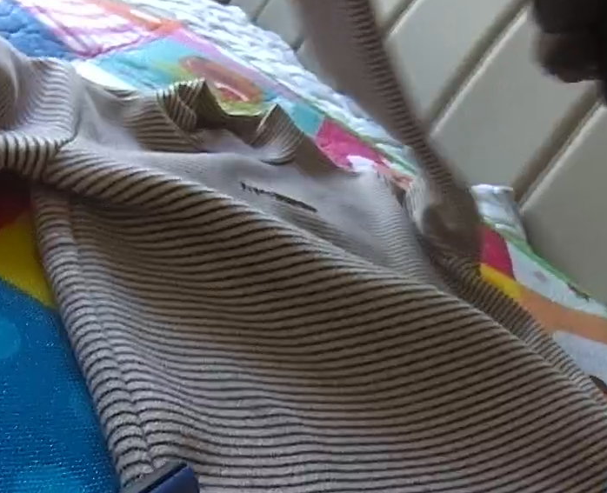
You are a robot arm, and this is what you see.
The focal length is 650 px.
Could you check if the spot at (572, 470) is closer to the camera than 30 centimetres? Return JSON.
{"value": true}

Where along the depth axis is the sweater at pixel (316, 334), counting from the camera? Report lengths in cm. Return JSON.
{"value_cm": 23.4}

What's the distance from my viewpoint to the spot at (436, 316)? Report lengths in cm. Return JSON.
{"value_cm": 25.4}

